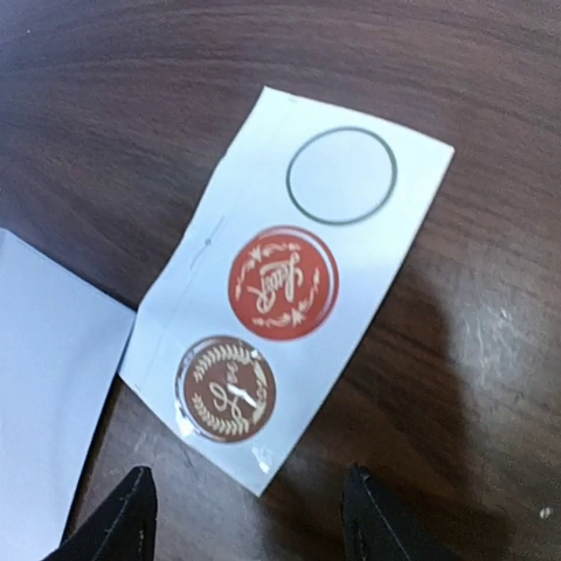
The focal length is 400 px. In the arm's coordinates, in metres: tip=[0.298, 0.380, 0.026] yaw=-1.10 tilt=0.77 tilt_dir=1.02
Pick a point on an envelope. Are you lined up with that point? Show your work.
Envelope: at (7, 357)
Spot straight below the gripper: (271, 477)
Gap right in the image: about -0.133 m
Gap up in the image: about 0.035 m
Image right, in the arm's axes = (cos(yaw), sin(yaw)) = (cos(-1.10), sin(-1.10)) = (0.454, -0.891)
Image up, in the arm's axes = (-sin(yaw), cos(yaw)) = (0.891, 0.454)
Move = gap right * image right + gap up * image up = -0.133 * (0.454, -0.891) + 0.035 * (0.891, 0.454) = (-0.029, 0.134) m
New position = tip + move = (0.298, 0.380) + (-0.029, 0.134) = (0.269, 0.514) m
Length of the move = sqrt((-0.029)^2 + 0.134^2) = 0.137 m
Lined up (within 0.02 m)? 0.137 >= 0.02, so no
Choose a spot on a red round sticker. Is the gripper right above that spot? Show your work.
Red round sticker: at (285, 271)
Spot straight below the gripper: (271, 477)
Gap right in the image: about 0.007 m
Gap up in the image: about 0.059 m
Image right, in the arm's axes = (cos(yaw), sin(yaw)) = (cos(-1.10), sin(-1.10)) = (0.454, -0.891)
Image up, in the arm's axes = (-sin(yaw), cos(yaw)) = (0.891, 0.454)
Move = gap right * image right + gap up * image up = 0.007 * (0.454, -0.891) + 0.059 * (0.891, 0.454) = (0.056, 0.021) m
New position = tip + move = (0.298, 0.380) + (0.056, 0.021) = (0.354, 0.401) m
Length of the move = sqrt(0.056^2 + 0.021^2) = 0.060 m
Lined up (within 0.02 m)? 0.060 >= 0.02, so no
